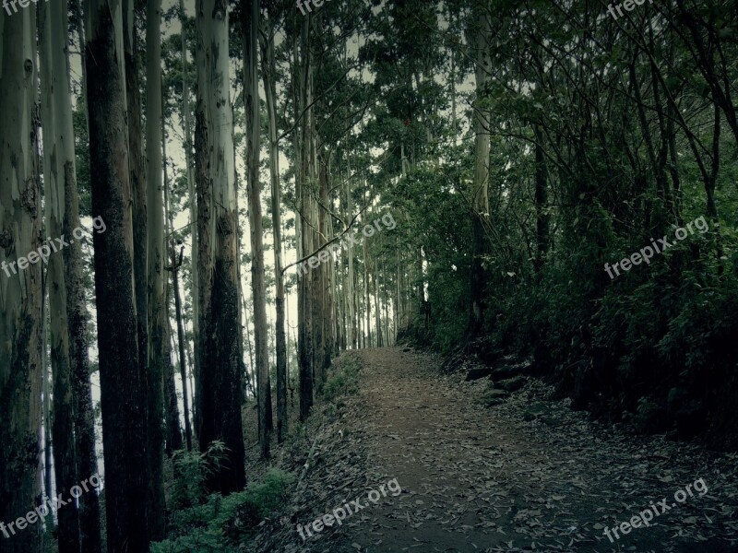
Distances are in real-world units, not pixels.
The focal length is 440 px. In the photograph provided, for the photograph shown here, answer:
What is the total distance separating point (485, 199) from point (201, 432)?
989cm

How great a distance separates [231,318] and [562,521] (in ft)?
16.4

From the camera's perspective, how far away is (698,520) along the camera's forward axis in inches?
137

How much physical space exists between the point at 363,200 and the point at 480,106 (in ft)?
65.7

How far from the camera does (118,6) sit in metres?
4.50

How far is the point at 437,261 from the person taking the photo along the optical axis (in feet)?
54.6

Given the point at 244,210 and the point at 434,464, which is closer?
the point at 434,464

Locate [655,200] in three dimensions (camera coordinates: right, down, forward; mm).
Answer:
(3894, -1035, 5922)

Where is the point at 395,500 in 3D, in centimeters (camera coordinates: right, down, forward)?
(28, 237, 462)

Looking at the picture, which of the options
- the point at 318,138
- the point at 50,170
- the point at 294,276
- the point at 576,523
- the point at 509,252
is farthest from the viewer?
the point at 294,276

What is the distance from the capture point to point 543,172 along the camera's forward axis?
35.0 ft

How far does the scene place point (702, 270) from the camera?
5.08 metres

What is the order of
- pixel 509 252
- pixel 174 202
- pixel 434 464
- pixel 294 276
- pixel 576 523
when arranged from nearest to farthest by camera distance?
pixel 576 523 < pixel 434 464 < pixel 509 252 < pixel 174 202 < pixel 294 276

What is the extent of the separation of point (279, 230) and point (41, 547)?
9.26 metres

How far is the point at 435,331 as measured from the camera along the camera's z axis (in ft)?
57.4

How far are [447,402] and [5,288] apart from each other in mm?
7803

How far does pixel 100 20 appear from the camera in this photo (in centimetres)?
434

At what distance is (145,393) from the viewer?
15.6 feet

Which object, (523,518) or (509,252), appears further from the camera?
(509,252)

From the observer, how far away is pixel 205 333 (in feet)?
22.5

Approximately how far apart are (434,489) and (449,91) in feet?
62.8

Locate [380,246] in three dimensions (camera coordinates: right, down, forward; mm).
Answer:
(919, -2390, 34719)

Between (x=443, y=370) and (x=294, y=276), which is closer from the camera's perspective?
(x=443, y=370)
